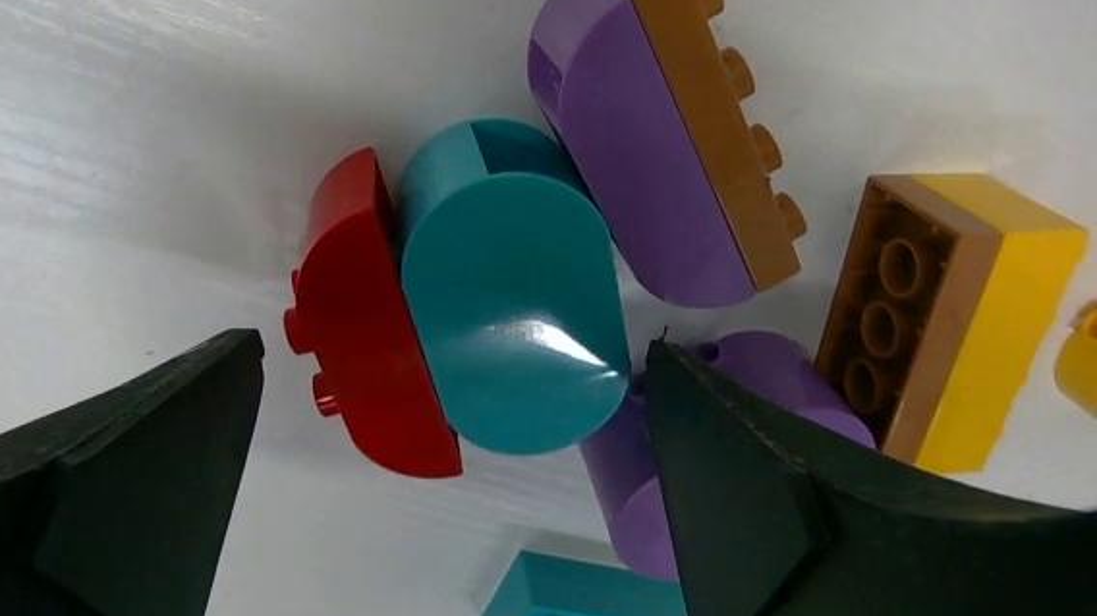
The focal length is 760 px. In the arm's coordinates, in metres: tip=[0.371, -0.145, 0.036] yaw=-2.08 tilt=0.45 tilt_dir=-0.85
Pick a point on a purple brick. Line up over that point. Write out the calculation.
Purple brick: at (591, 68)
Going straight down, the gripper lands at: (448, 354)
Offset right in the picture ≈ 0.023 m
Offset up in the picture ≈ 0.057 m
Picture right, in the arm's axes = (cos(yaw), sin(yaw)) = (cos(-2.08), sin(-2.08)) = (-0.487, -0.873)
Picture up, in the arm's axes = (-sin(yaw), cos(yaw)) = (0.873, -0.487)
Move = offset right · picture right + offset up · picture up = 0.023 · (-0.487, -0.873) + 0.057 · (0.873, -0.487) = (0.039, -0.048) m
Target = tip + move = (0.371, -0.145) + (0.039, -0.048) = (0.410, -0.193) m
Distance to move = √(0.039² + (-0.048)²) = 0.062 m
Already lined up (within 0.02 m)? 0.062 ≥ 0.02, so no
